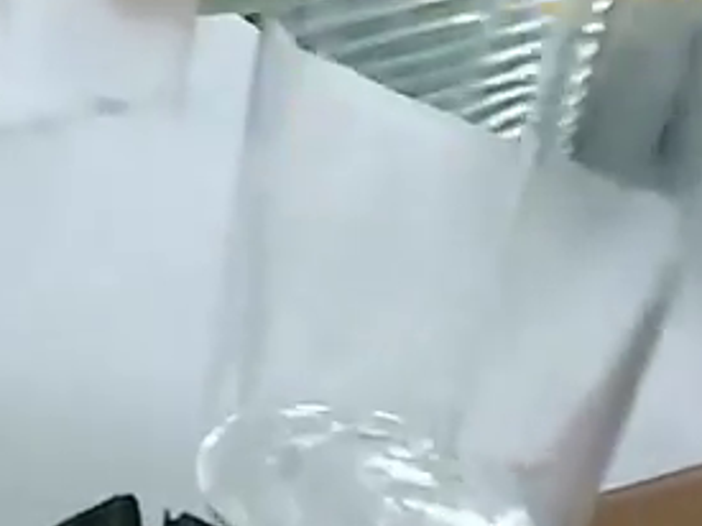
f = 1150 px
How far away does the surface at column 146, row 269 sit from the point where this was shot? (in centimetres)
46.8 centimetres
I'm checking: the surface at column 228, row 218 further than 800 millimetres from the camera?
no
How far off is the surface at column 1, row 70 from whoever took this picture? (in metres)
0.062 metres
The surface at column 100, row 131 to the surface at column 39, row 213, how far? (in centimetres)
10.5 centimetres
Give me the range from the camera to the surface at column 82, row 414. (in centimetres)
37.4 centimetres
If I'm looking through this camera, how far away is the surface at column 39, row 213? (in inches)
20.1 inches
